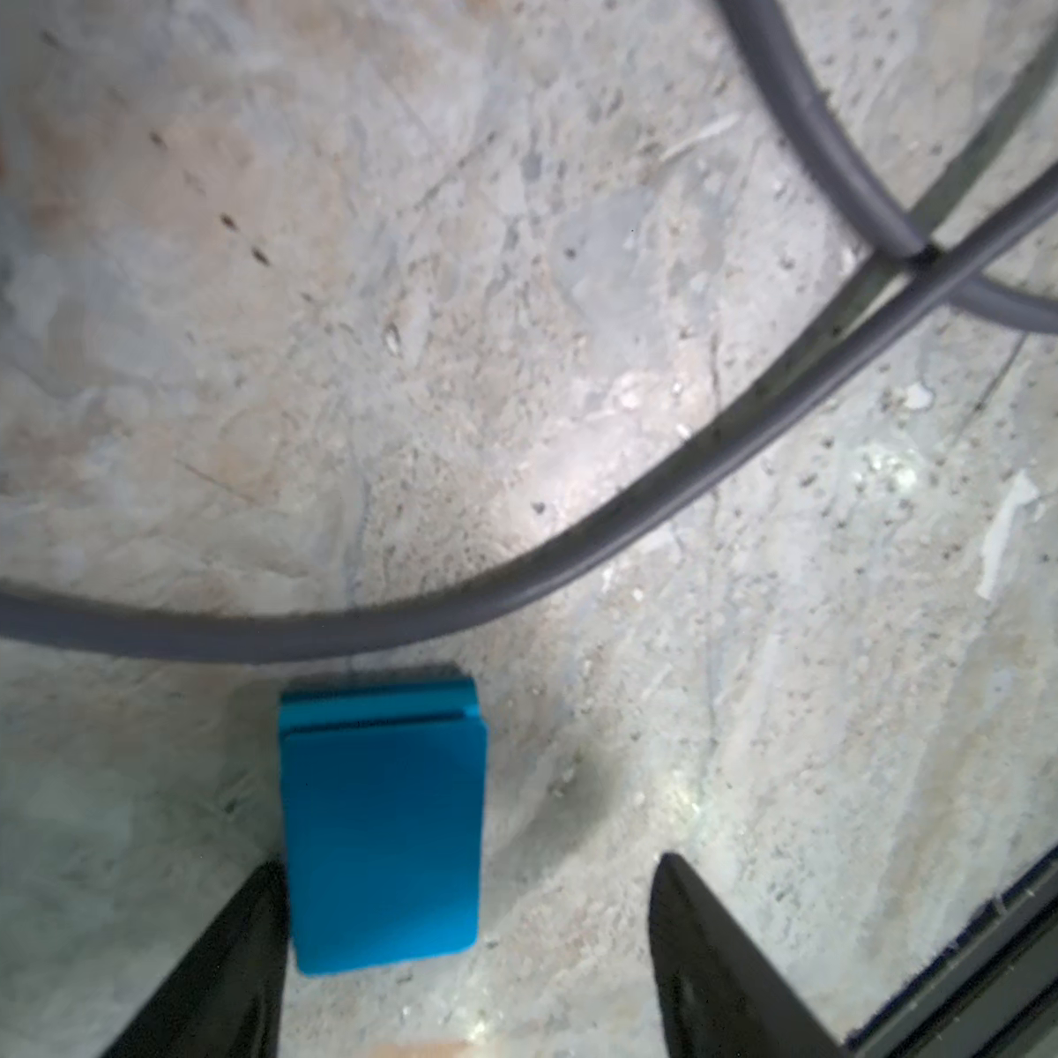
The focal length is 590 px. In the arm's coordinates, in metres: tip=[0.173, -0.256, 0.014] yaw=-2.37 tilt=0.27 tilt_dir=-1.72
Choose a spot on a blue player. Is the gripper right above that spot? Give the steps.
Blue player: pixel (380, 823)
Where the gripper would land: (469, 876)
Gap right in the picture ≈ -0.014 m
Gap up in the picture ≈ 0.016 m
Picture right, in the arm's axes = (cos(yaw), sin(yaw)) = (cos(-2.37), sin(-2.37)) = (-0.717, -0.697)
Picture up, in the arm's axes = (-sin(yaw), cos(yaw)) = (0.697, -0.717)
Move = gap right × picture right + gap up × picture up = -0.014 × (-0.717, -0.697) + 0.016 × (0.697, -0.717) = (0.021, -0.002) m
Target = tip + move = (0.173, -0.256) + (0.021, -0.002) = (0.194, -0.258) m
Distance to move = √(0.021² + (-0.002)²) = 0.021 m
Lined up (within 0.02 m)? 0.021 ≥ 0.02, so no
